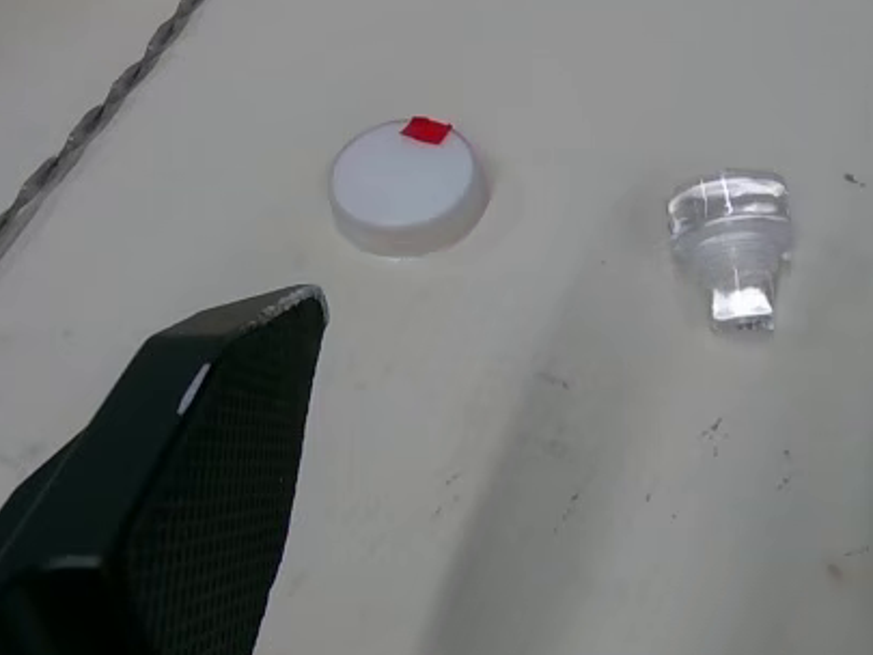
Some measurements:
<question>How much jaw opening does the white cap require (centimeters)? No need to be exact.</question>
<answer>4 centimetres</answer>
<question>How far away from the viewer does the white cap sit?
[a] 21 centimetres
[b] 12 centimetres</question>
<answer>[a] 21 centimetres</answer>
